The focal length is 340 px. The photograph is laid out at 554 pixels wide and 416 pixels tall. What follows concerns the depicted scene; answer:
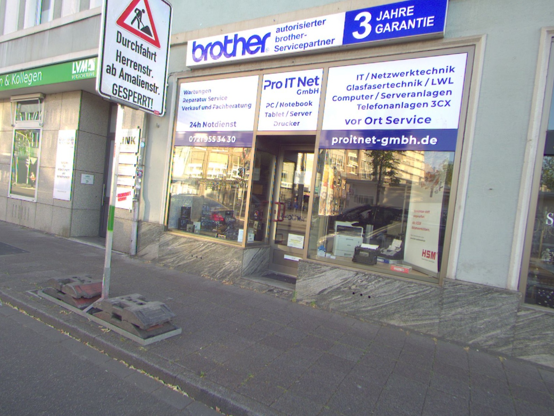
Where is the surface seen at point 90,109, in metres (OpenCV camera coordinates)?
(-4.30, -2.19, 7.79)

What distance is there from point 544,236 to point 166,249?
5651 millimetres

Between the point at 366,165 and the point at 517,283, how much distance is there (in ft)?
29.6

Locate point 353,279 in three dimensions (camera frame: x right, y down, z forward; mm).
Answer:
(999, 906, 4518)

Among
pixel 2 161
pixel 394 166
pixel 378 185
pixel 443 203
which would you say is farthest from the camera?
pixel 378 185

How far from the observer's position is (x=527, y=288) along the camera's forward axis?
3709 mm

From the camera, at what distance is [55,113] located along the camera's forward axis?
8.02 m

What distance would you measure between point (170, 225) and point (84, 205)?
292 cm

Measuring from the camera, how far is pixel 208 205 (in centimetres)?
683

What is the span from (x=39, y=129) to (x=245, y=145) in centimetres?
619

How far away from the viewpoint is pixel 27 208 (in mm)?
8530

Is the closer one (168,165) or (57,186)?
(168,165)

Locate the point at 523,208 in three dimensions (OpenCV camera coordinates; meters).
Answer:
(2.63, 0.01, 3.78)

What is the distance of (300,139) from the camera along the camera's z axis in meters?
5.76

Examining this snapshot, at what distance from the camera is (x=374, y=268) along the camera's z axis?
4517 mm

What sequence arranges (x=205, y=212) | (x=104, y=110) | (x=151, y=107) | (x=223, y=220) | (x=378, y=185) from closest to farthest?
(x=151, y=107) < (x=205, y=212) < (x=223, y=220) < (x=104, y=110) < (x=378, y=185)

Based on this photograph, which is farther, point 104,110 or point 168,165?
point 104,110

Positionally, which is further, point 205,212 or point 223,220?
point 223,220

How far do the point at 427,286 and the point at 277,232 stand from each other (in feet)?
8.89

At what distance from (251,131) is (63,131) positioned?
5.14 metres

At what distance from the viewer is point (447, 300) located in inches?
157

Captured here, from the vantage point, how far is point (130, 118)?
6.76 metres

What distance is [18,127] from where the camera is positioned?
8805 millimetres
